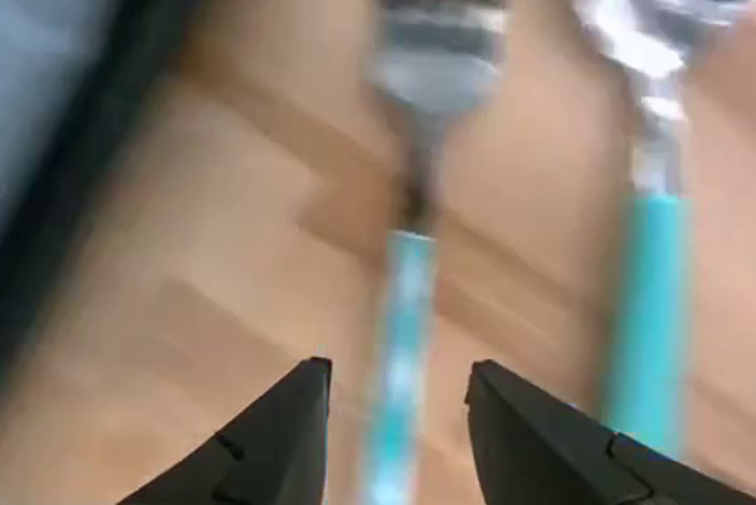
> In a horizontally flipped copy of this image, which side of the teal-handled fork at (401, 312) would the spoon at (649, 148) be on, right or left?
left
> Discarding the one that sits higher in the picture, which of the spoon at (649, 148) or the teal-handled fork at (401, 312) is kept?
the teal-handled fork
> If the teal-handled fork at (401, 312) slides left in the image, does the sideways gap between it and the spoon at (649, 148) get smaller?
no
